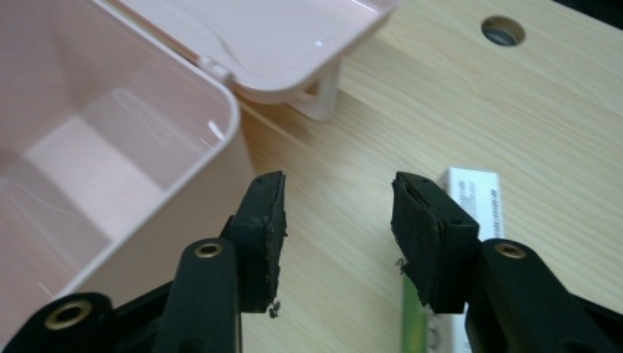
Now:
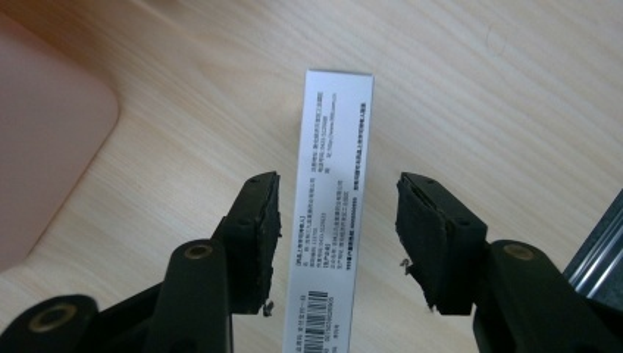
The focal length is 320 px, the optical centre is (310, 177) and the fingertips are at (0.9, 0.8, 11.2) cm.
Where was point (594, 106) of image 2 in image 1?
out of view
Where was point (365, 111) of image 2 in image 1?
[495, 194]
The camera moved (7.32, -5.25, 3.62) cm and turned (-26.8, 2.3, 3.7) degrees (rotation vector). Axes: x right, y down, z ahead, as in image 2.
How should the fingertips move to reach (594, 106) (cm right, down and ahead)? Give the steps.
In image 1: out of view, so can't triangulate
Depth by eye ≈ 22.9 cm
Right of the camera ≈ 20.6 cm
Down from the camera ≈ -5.1 cm
Offset = (right, down, depth) − fingertips = (20.6, -5.1, 22.9) − (0.9, 0.8, 11.2) = (19.7, -5.9, 11.7) cm
Between the fingers? no
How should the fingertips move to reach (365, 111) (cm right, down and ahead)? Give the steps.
In image 1: (495, 194)
Lens distortion: small
Corrected for the turn = (495, 194) rotated by (26.8, -2.3, -3.7) degrees = (491, 24)
Disparity in x = 491 − 365 = 126 px
Pixels from centre = 491 − 310 = 181 px
Depth = (focal length × move right − pixels from centre × move ahead) / disparity = (320 × 7.32 − 181 × 3.62) / 126 = (2342.4 − 655.22) / 126 = 1687.18 / 126 = 13.4 cm
Right of the camera = (x − centre x) × depth / focal length = (365 − 310) × 13.4 / 320 = 2.3 cm
Down from the camera = (y − centre y) × depth / focal length = (111 − 177) × 13.4 / 320 = -2.8 cm
Offset = (right, down, depth) − fingertips = (2.3, -2.8, 13.4) − (0.9, 0.8, 11.2) = (1.4, -3.6, 2.2) cm
Between the fingers? no
